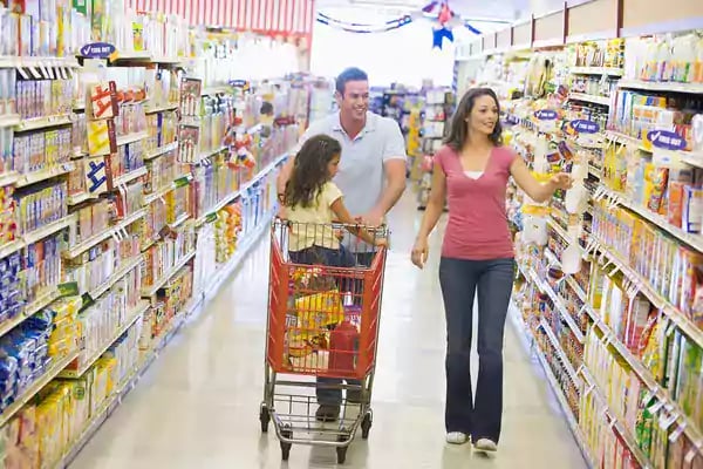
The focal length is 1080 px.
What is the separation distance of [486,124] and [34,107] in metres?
2.10

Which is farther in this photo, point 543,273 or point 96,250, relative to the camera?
point 543,273

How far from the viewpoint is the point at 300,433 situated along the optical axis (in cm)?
554

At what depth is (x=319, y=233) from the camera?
521cm

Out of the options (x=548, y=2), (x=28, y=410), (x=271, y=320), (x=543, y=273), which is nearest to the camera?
(x=28, y=410)

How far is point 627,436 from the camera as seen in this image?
438 cm

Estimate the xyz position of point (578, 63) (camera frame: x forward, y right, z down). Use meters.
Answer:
(6.58, 1.38, -1.04)

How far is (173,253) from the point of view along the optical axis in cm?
740

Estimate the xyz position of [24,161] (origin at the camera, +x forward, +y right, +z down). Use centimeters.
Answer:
(415, -126, -28)

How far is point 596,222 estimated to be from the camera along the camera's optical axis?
5352 millimetres

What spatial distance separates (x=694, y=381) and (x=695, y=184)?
704mm

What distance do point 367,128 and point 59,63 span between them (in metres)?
1.81

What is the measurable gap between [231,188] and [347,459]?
5.15m

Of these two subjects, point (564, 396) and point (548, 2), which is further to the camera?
point (548, 2)

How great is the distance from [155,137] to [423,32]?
2058 cm

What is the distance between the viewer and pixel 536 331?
7355 millimetres

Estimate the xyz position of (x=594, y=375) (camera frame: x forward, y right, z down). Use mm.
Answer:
(5148, 1159, 673)

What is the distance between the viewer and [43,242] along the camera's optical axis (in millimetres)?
4520

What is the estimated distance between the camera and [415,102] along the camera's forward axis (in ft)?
69.6

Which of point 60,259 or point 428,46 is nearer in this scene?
point 60,259

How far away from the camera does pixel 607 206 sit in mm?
5039

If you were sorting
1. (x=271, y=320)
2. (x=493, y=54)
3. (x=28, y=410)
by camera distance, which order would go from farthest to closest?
(x=493, y=54) > (x=271, y=320) > (x=28, y=410)

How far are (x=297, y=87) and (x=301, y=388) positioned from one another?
983cm
